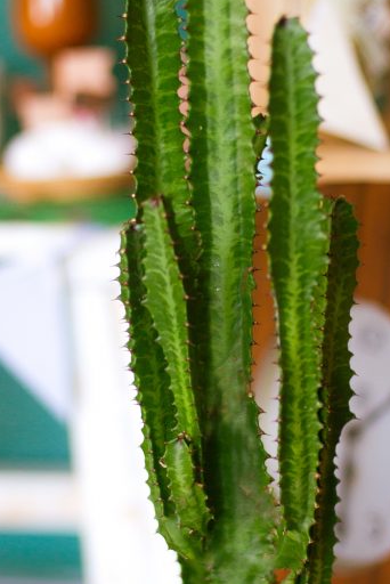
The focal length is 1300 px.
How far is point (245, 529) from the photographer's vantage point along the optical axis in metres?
0.84

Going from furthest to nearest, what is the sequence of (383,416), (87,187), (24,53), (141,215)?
(24,53) → (87,187) → (383,416) → (141,215)

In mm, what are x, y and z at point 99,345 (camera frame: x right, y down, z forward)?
(-115, 64, 1572)

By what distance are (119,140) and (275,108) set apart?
3.46ft

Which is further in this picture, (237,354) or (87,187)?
(87,187)

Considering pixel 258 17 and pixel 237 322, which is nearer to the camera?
pixel 237 322

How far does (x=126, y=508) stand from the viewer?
161 centimetres

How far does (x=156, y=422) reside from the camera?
0.82 meters

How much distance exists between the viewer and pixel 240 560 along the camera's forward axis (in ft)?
2.75

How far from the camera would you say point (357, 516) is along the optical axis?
48.6 inches

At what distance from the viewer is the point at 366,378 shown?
4.17 feet

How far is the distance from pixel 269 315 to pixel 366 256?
0.17 meters

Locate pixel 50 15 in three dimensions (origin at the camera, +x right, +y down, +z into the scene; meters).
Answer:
(-0.21, -0.40, 1.92)

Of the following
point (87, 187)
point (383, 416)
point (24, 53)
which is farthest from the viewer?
point (24, 53)

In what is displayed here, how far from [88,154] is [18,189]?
109mm

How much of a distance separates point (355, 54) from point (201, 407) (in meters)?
0.67

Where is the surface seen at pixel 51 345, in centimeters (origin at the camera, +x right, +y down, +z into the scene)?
(-17, 6, 152)

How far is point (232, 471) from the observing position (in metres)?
0.83

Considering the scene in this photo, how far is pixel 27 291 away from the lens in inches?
59.0

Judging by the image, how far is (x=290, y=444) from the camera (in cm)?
78

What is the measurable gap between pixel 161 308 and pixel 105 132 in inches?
41.8

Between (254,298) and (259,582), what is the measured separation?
1.78 feet
